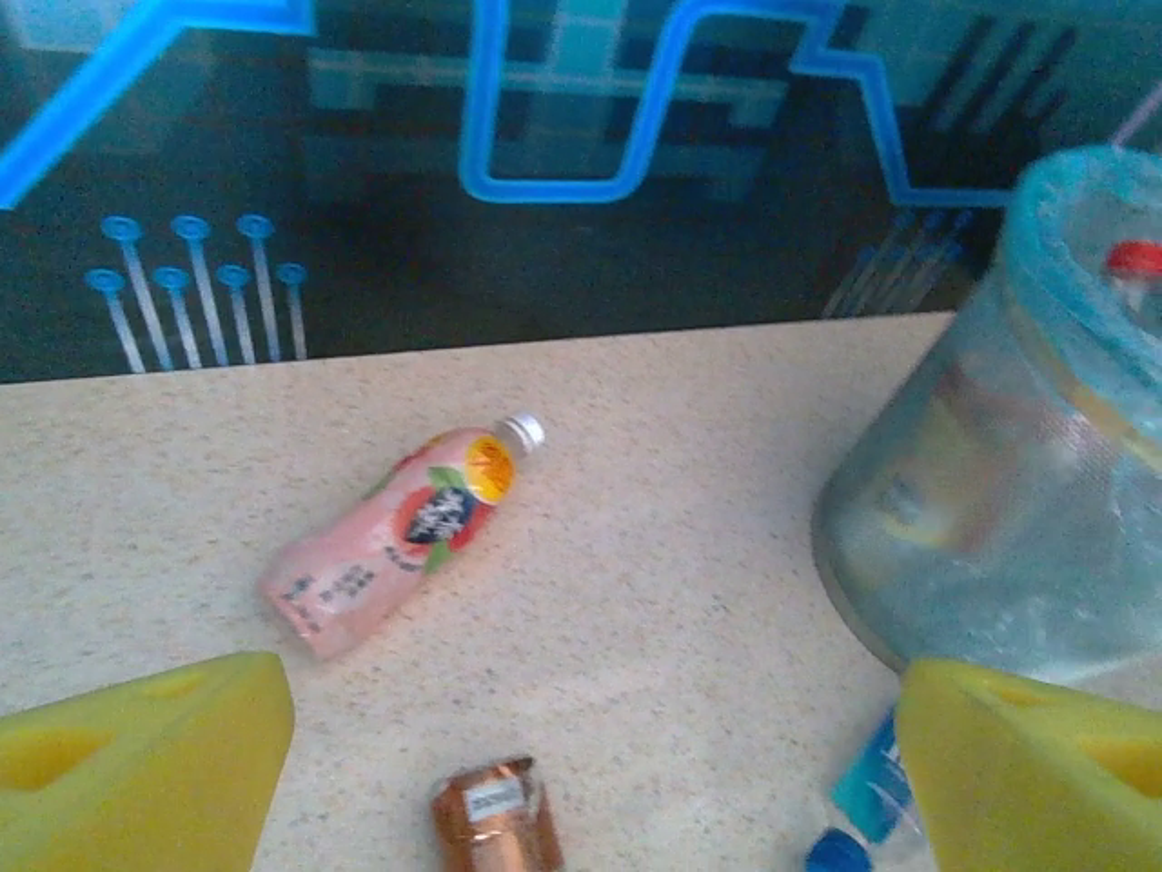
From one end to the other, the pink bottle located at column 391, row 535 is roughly 20.2 centimeters.
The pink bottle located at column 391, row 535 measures 6.3 centimeters across.
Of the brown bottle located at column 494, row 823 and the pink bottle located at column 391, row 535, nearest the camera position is the brown bottle.
